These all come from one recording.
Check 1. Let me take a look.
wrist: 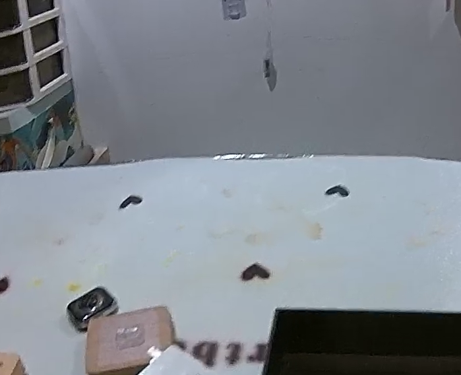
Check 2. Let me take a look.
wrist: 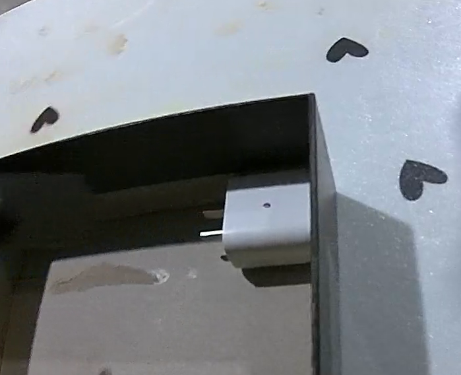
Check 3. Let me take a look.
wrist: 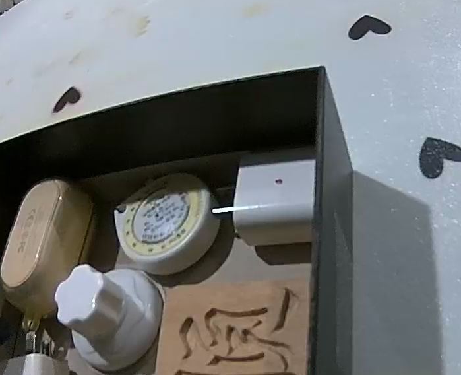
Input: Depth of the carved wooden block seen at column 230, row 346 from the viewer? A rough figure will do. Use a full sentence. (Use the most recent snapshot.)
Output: The distance between the camera and the carved wooden block seen at column 230, row 346 comes out to 0.2 m.
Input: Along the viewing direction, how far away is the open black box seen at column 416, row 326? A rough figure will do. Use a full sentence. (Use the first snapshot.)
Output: The range from the camera to the open black box seen at column 416, row 326 is 0.3 m.
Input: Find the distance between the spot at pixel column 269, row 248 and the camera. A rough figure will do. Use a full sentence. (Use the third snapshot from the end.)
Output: The estimated depth of the spot at pixel column 269, row 248 from the camera is 0.5 m.
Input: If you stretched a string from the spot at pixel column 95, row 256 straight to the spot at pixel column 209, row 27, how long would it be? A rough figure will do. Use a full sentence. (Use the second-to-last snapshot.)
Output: The distance separating the spot at pixel column 95, row 256 and the spot at pixel column 209, row 27 is roughly 0.2 m.
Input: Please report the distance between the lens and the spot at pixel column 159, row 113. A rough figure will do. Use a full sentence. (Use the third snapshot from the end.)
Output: The camera sees the spot at pixel column 159, row 113 at a depth of 1.3 m.
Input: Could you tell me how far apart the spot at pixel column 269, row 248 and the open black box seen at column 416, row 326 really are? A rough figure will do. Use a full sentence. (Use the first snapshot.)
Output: The 3D distance between the spot at pixel column 269, row 248 and the open black box seen at column 416, row 326 comes to 0.2 m.
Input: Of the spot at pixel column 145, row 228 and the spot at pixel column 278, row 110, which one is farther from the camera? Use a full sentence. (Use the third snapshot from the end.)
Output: Ranking the spot at pixel column 278, row 110 and the spot at pixel column 145, row 228 by depth, the farther comes out as the spot at pixel column 278, row 110.
